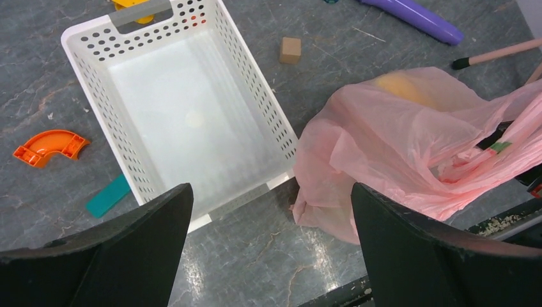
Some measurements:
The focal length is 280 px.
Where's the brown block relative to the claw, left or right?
Right
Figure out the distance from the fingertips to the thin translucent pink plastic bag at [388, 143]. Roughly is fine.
6 inches
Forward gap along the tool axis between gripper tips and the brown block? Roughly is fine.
13 inches
